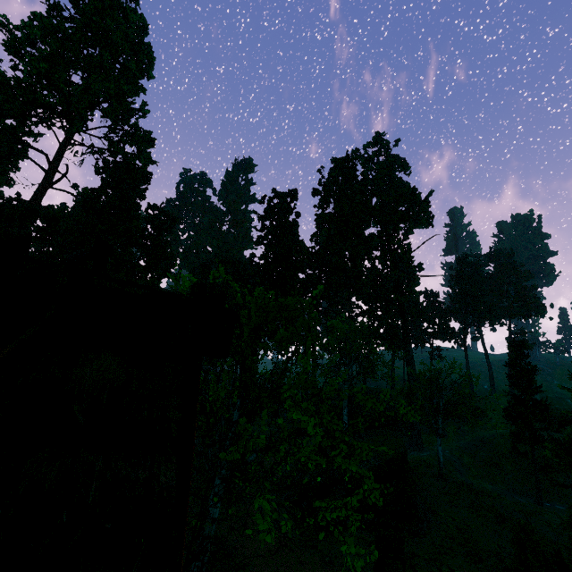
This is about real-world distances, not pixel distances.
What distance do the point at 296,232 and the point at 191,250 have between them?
35.2 meters

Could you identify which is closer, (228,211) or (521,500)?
(521,500)

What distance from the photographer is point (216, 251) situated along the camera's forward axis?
7088cm

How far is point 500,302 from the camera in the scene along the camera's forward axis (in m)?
66.2

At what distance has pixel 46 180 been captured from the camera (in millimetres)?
32469

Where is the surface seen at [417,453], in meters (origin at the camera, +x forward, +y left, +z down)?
(35.75, -16.48, 20.95)

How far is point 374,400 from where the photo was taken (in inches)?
249

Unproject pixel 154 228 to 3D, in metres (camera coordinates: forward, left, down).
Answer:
(40.19, 18.52, -8.10)

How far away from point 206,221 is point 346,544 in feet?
240

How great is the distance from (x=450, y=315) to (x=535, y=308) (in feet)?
55.6

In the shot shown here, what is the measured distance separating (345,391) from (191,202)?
78405 mm

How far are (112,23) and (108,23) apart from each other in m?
0.51

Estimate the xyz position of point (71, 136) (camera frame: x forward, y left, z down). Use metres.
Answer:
(34.56, 25.87, -18.09)

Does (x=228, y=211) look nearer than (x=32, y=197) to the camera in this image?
No

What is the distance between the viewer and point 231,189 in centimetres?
7981

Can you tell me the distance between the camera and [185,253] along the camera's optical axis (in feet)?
237

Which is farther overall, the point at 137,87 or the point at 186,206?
the point at 186,206

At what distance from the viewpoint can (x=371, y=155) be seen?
2143 inches

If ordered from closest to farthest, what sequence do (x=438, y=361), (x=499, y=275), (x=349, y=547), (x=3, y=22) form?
(x=349, y=547) → (x=438, y=361) → (x=3, y=22) → (x=499, y=275)

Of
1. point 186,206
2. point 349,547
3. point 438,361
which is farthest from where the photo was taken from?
point 186,206

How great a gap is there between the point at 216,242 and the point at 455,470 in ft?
193

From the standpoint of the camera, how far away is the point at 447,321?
64250 millimetres

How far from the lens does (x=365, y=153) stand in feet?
191
